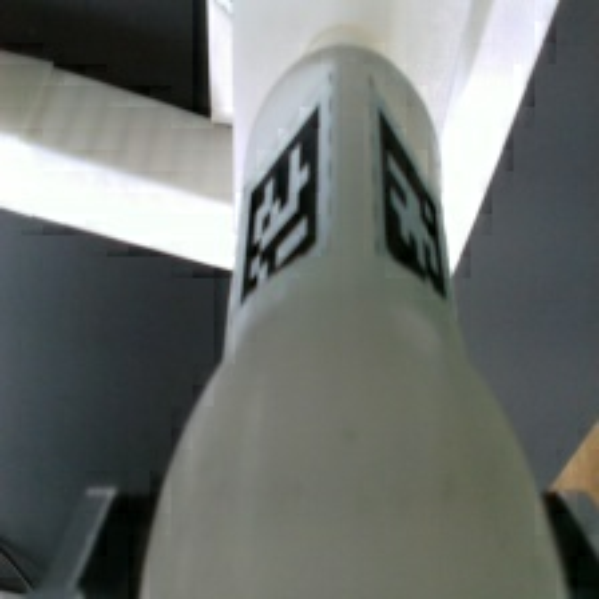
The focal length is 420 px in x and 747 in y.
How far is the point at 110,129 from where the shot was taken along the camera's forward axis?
16.5cm

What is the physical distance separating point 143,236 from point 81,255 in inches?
2.57

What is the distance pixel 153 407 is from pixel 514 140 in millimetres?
218

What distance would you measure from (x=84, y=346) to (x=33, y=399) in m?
0.051

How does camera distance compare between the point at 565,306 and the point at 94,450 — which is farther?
the point at 94,450

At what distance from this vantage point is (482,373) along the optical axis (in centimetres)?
25.4

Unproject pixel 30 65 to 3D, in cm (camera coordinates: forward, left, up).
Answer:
(16.9, 10.9, 5.2)

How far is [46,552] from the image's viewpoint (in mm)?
344

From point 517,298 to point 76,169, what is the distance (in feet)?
0.698

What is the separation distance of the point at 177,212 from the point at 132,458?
0.164 metres

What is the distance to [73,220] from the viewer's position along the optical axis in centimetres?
16.6

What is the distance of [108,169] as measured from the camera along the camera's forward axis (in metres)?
0.157

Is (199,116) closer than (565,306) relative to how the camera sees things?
Yes

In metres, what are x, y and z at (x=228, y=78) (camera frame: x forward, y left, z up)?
(0.164, 0.029, 0.047)

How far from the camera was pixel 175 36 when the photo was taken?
0.547ft

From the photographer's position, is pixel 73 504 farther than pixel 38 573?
No

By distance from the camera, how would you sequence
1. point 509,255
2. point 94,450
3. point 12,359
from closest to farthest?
point 509,255 < point 12,359 < point 94,450

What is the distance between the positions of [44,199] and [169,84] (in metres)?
0.054

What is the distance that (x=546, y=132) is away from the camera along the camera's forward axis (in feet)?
0.609

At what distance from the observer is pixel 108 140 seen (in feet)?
0.533

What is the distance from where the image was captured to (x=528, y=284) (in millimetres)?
224

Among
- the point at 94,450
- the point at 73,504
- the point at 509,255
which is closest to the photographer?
the point at 509,255

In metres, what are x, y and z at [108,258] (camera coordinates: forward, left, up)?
(0.214, 0.099, 0.010)
